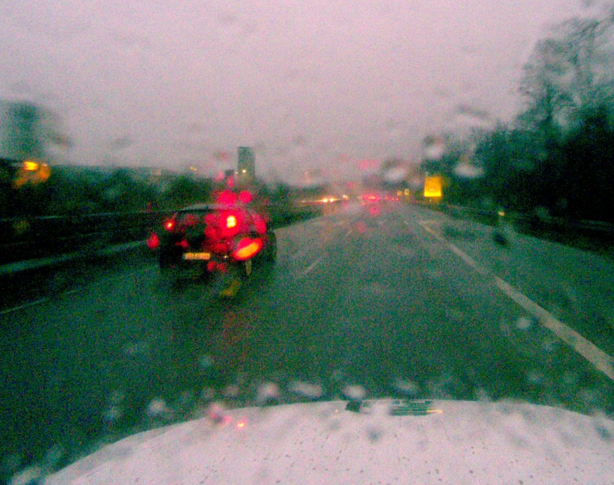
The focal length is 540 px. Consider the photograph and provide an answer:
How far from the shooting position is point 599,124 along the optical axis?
1706 inches

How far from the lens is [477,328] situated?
6.17 meters

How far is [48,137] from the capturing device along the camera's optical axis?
10864 millimetres

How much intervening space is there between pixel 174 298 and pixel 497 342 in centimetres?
522

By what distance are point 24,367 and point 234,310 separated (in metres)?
2.67

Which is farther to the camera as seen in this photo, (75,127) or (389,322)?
(75,127)

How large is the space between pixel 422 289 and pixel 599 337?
3504 mm

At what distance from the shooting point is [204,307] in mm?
9092

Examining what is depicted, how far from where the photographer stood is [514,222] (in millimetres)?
28339

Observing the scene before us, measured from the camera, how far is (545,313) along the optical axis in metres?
6.67

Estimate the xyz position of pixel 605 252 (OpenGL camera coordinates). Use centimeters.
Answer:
(789, -29, -1343)

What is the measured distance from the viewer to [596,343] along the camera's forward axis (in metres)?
5.28

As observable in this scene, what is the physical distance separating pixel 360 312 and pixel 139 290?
387 cm

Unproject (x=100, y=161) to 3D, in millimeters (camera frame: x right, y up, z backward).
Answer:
(-3907, 1584, -11114)

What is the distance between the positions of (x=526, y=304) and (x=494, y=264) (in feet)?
12.7

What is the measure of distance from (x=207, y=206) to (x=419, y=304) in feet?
12.9

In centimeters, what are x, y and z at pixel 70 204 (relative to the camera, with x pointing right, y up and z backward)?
(-446, 77, -1124)

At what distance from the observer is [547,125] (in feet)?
189

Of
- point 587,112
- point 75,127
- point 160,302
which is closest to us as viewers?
point 160,302

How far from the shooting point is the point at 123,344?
6190 mm

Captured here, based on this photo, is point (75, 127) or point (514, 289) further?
point (75, 127)

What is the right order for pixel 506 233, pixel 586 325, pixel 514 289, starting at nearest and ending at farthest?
pixel 586 325, pixel 514 289, pixel 506 233

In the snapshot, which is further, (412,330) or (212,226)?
(212,226)
